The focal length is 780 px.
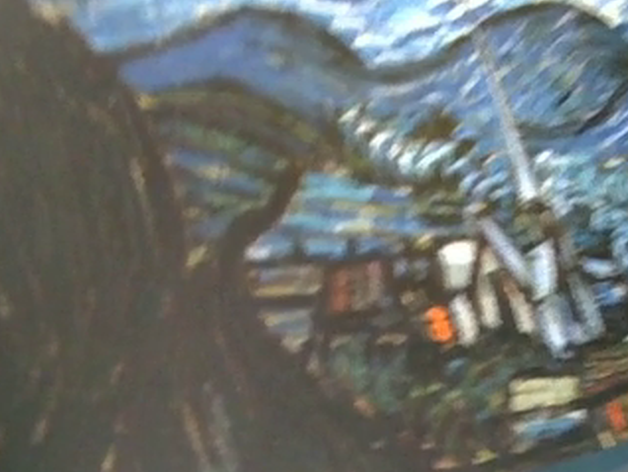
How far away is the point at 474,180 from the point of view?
65mm

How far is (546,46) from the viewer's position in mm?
74

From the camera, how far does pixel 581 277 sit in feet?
0.226

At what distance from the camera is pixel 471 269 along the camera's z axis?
0.208ft

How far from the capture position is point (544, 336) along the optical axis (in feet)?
0.213

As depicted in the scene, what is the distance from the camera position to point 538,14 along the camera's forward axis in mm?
75

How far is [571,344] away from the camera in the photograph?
66 millimetres

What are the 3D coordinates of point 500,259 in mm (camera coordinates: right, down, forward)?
(16, 2, 65)

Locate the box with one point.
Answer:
(314, 190)

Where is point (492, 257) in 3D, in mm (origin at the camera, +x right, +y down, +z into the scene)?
(15, 2, 65)

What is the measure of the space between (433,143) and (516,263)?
0.012m

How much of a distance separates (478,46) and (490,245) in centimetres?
1.8

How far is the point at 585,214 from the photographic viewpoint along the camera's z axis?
70 mm
